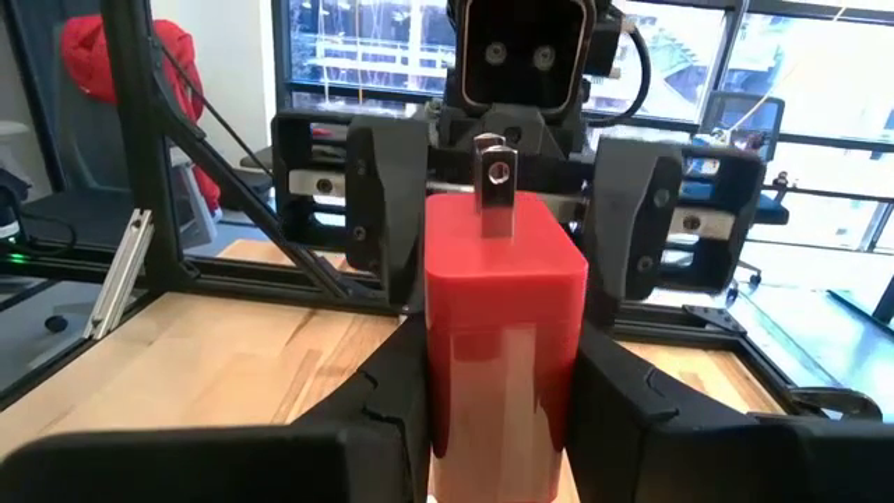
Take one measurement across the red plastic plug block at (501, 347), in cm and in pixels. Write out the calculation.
Real span ~ 2.5 cm
Edge pixels: (428, 349), (576, 346)
Span in pixels = sqrt((576 - 428)**2 + (349 - 346)**2) = 148 px
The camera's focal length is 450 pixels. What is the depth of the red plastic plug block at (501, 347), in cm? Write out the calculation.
Depth = focal length * real span / span in pixels = 450 * 2.5 / 148 = 7.6 cm
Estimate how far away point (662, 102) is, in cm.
332.8
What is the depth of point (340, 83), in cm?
330.1
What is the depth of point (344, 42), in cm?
320.6
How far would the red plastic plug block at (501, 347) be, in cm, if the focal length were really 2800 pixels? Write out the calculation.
Depth = focal length * real span / span in pixels = 2800 * 2.5 / 148 = 47.3 cm
